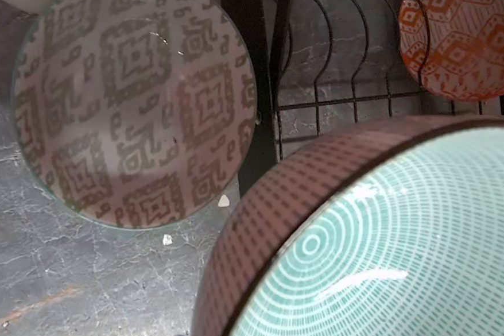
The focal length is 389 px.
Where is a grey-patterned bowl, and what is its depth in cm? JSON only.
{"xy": [136, 98], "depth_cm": 23.5}
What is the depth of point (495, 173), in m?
0.105
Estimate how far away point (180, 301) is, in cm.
26.9
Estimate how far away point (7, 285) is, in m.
0.232
